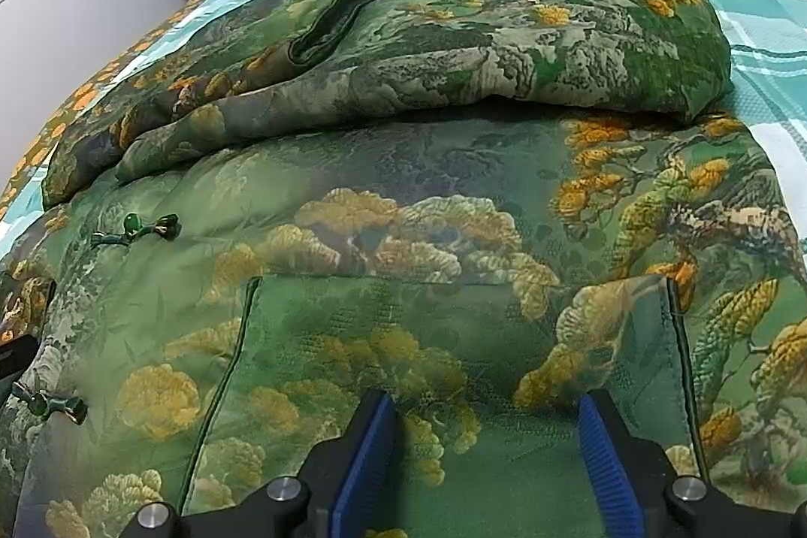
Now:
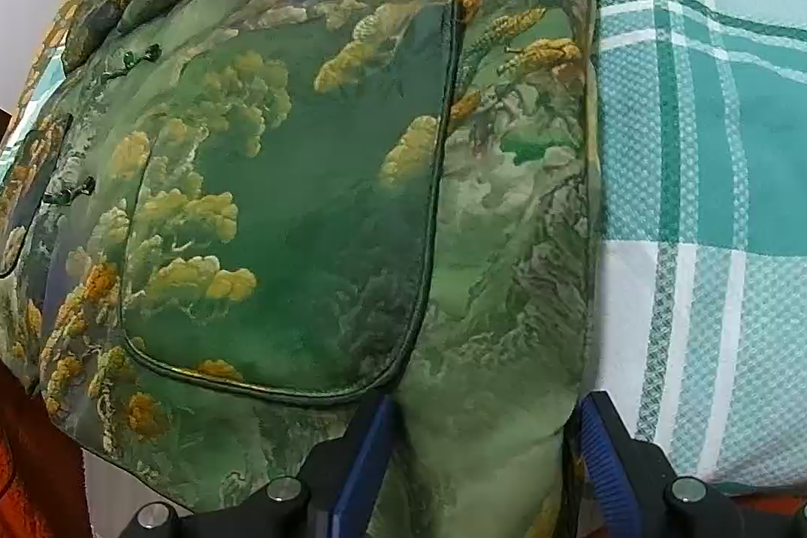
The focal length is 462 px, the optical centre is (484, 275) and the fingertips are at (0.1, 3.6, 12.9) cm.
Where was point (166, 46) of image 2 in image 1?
[190, 222]
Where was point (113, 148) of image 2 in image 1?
[122, 371]
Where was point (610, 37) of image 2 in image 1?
out of view
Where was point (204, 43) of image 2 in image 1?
[269, 247]
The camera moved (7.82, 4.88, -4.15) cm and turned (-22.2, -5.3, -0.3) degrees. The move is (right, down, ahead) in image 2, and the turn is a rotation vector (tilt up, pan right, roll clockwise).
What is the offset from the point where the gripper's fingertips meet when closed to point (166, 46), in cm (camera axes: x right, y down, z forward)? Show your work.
In image 1: (190, 222)
Lens distortion: too large to triangulate
Depth by eye ≈ 19.4 cm
Right of the camera ≈ -18.3 cm
Down from the camera ≈ -13.2 cm
From the fingertips = (right, down, depth) - fingertips = (-18.3, -13.2, 19.4) - (0.1, 3.6, 12.9) = (-18.4, -16.8, 6.5) cm
Between the fingers? no
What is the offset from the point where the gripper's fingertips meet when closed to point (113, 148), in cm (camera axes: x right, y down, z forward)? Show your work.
In image 1: (122, 371)
Lens distortion: too large to triangulate
Depth by eye ≈ 17.5 cm
Right of the camera ≈ -19.3 cm
Down from the camera ≈ -6.6 cm
From the fingertips = (right, down, depth) - fingertips = (-19.3, -6.6, 17.5) - (0.1, 3.6, 12.9) = (-19.4, -10.2, 4.6) cm
Between the fingers? no
